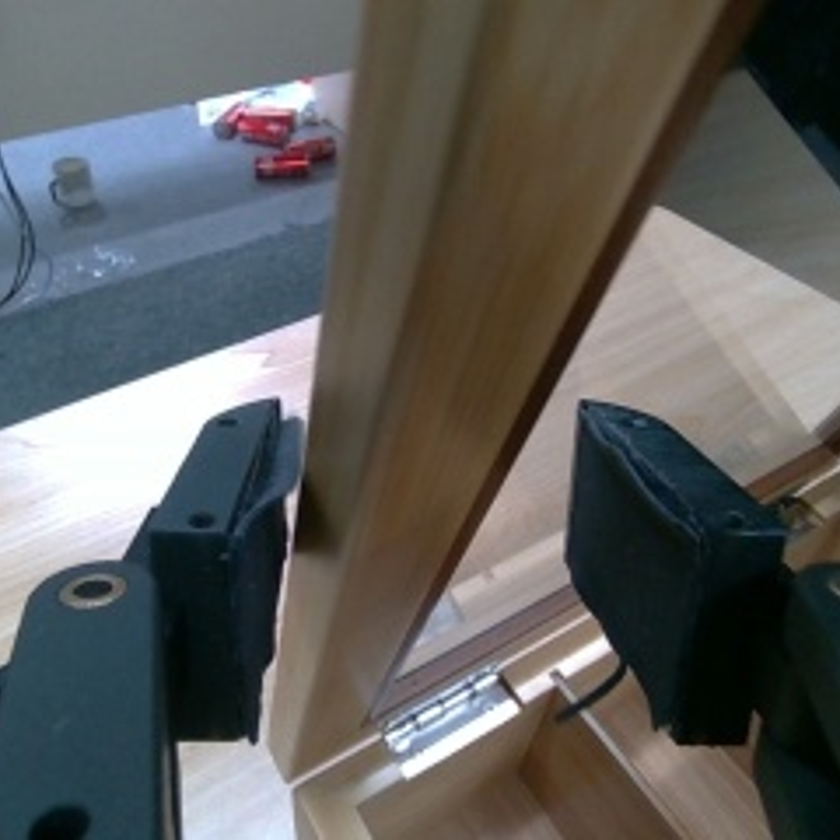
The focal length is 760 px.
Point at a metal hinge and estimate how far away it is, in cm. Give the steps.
Pixel: (463, 712)
Edge pixels: (392, 754), (507, 687)
Apparent size = √((507 − 392)² + (754 − 687)²) = 133 px
Actual size ≈ 3.8 cm
Distance = focal length × actual size ÷ apparent size = 760 × 3.8 ÷ 133 = 21.7 cm
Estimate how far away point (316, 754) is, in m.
0.183
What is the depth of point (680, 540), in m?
0.074
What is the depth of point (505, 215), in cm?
5.7
